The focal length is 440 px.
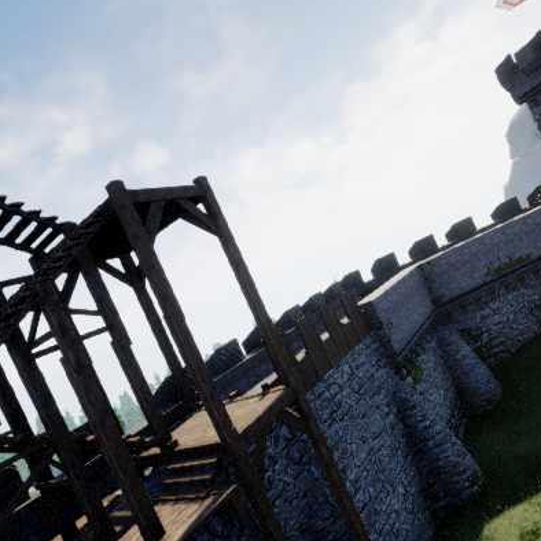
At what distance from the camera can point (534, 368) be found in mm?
24905

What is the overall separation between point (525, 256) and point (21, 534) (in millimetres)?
28553

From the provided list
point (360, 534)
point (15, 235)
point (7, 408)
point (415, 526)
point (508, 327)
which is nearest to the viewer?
point (7, 408)

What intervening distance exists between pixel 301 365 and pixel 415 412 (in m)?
7.26

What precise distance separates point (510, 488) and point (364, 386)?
22.9 feet

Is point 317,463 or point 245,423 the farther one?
point 317,463

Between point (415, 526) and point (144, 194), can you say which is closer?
point (144, 194)

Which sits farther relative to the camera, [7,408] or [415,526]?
[415,526]

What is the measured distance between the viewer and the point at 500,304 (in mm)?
27700

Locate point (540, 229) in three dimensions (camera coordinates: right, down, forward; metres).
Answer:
(15.45, -2.08, 28.23)

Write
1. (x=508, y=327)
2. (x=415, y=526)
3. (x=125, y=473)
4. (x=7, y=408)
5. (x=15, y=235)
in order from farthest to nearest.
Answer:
1. (x=508, y=327)
2. (x=415, y=526)
3. (x=15, y=235)
4. (x=7, y=408)
5. (x=125, y=473)

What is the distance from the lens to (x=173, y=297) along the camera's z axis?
362 inches

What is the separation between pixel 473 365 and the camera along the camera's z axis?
25.2 meters

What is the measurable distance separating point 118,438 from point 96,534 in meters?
2.51

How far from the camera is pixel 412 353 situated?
71.6 feet

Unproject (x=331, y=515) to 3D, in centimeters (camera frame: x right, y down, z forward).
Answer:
(168, 687, 1180)

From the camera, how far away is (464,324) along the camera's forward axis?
2709 cm

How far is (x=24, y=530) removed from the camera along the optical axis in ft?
29.4

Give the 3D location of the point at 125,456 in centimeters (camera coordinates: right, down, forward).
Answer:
(-262, 337, 733)

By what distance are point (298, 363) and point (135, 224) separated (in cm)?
731

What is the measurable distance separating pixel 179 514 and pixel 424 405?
1381cm

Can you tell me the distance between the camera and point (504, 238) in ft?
90.9

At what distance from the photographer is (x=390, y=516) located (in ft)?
49.4
